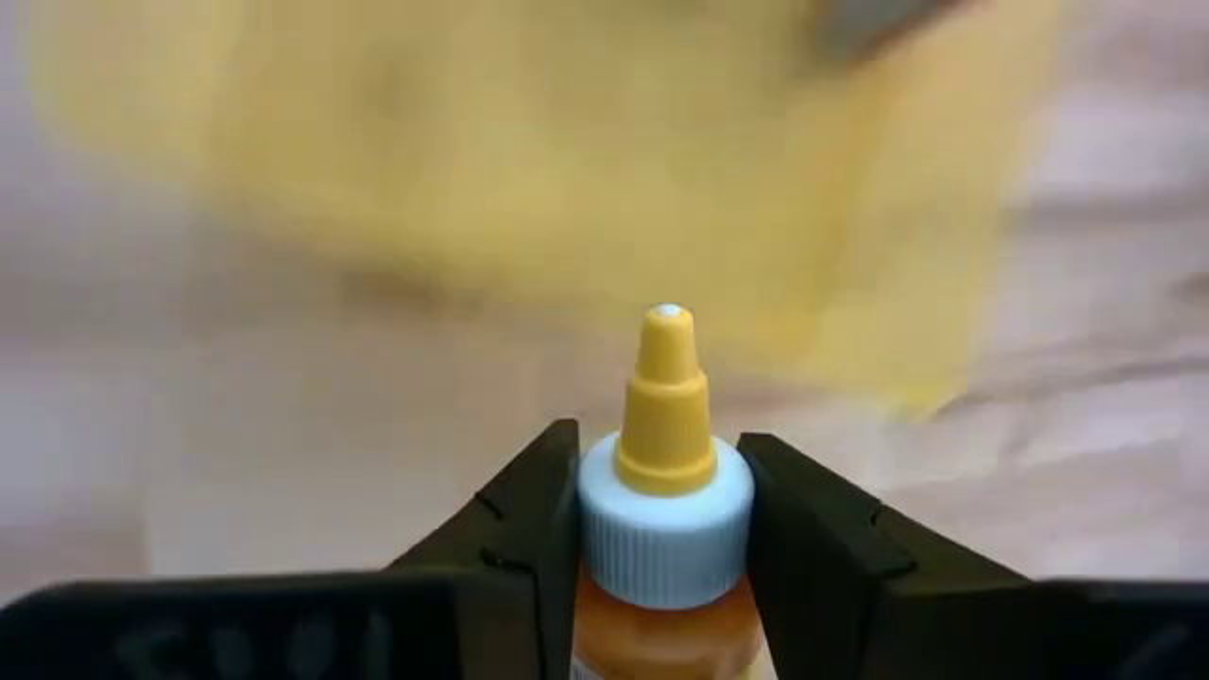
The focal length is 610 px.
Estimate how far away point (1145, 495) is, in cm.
32.8
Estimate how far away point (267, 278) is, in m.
0.196
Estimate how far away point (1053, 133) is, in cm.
29.0
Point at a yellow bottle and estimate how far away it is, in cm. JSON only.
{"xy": [665, 605], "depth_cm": 8.5}
